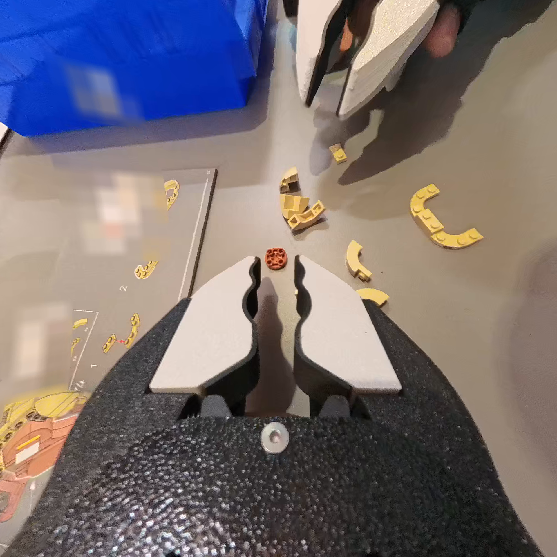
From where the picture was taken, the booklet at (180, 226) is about 186 millimetres away.
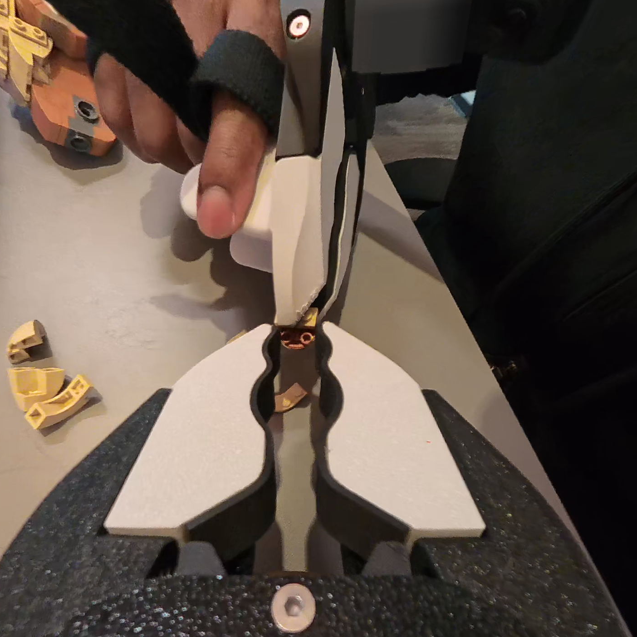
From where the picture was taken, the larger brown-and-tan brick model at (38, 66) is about 213 millimetres away.
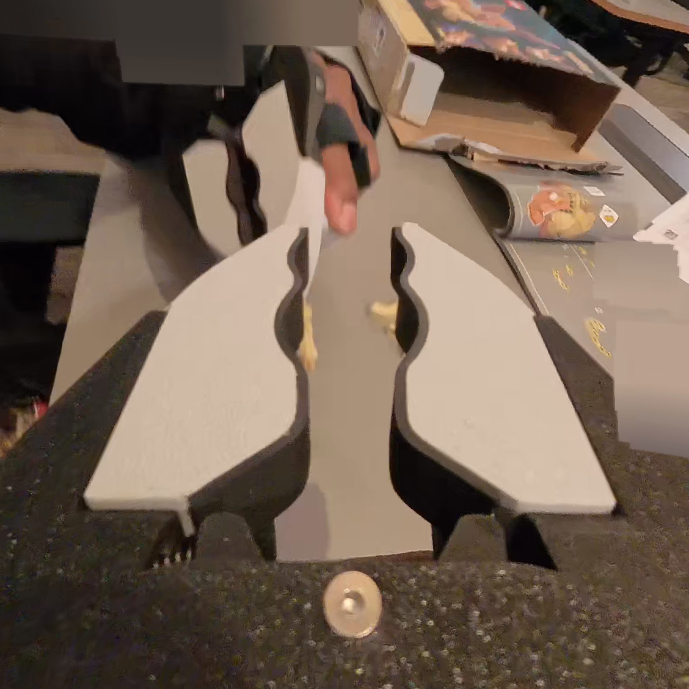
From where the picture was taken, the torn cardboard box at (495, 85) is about 609 millimetres away.
